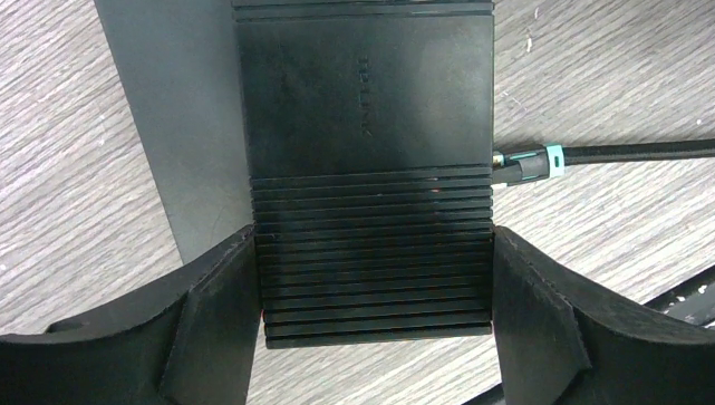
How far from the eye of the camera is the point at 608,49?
0.542 feet

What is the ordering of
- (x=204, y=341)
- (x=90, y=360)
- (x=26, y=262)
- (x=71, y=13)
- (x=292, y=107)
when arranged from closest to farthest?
(x=90, y=360) < (x=204, y=341) < (x=292, y=107) < (x=71, y=13) < (x=26, y=262)

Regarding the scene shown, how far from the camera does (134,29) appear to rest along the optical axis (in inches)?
5.60

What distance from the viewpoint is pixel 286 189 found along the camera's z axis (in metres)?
0.13

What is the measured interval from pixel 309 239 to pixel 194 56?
6.6 cm

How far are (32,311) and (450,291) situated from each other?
0.17 meters

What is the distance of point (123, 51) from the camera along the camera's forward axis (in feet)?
0.47

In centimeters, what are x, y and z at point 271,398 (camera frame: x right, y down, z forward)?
(-3.5, 8.1, 20.5)

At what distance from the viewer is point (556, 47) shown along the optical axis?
165mm

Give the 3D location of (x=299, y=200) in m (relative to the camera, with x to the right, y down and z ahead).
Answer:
(-0.015, -0.001, 0.128)

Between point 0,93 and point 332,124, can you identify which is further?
point 0,93

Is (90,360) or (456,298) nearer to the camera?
(90,360)

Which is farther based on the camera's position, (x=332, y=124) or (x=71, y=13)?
(x=71, y=13)

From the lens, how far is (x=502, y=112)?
172mm

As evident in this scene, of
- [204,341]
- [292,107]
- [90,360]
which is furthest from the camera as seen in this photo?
[292,107]

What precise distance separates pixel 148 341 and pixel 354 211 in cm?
6.3

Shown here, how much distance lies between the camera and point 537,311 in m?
0.10

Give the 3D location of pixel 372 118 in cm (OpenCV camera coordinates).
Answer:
(0.4, -2.1, 12.2)

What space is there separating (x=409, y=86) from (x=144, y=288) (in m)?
0.07

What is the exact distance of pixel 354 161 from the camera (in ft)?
0.41

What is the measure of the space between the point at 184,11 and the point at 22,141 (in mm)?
85

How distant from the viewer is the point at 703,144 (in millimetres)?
164

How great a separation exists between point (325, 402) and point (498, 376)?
73 millimetres
